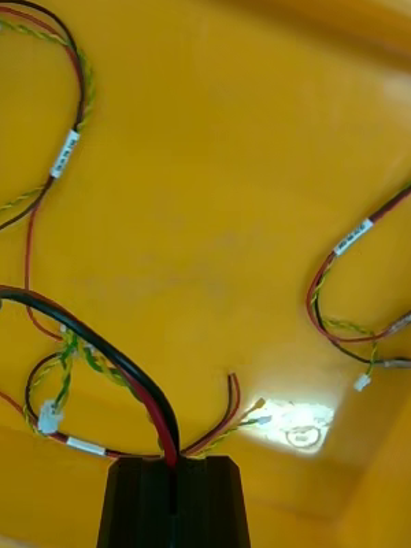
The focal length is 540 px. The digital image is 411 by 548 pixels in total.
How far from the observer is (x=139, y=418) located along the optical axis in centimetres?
32.1

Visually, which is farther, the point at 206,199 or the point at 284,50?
the point at 206,199

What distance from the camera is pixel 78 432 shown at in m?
0.323

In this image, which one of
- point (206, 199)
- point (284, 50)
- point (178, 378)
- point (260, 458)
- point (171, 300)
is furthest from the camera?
point (260, 458)

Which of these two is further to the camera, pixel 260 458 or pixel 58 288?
pixel 260 458

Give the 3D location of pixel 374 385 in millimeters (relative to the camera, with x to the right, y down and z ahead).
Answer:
(95, 62, 321)

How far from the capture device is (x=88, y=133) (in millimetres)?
247

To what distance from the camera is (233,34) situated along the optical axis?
0.233 m

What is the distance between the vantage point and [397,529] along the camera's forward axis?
0.313 m

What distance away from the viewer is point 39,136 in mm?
246

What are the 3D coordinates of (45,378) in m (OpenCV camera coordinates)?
(-0.089, 0.058, 0.305)

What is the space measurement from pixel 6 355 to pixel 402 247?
21.9 cm

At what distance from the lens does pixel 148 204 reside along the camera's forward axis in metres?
0.265

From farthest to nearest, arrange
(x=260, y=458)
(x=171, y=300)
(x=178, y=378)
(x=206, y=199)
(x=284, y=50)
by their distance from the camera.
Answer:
1. (x=260, y=458)
2. (x=178, y=378)
3. (x=171, y=300)
4. (x=206, y=199)
5. (x=284, y=50)

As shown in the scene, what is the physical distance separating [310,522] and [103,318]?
18.9 centimetres

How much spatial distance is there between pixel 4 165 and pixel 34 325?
89mm

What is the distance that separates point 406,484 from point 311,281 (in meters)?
0.126

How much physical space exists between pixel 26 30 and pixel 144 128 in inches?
2.66

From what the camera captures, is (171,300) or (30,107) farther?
(171,300)

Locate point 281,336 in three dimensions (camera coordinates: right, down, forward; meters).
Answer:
(0.041, 0.033, 0.303)

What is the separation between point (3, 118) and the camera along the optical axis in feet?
0.792

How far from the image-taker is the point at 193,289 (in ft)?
0.941

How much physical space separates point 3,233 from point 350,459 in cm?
24.1
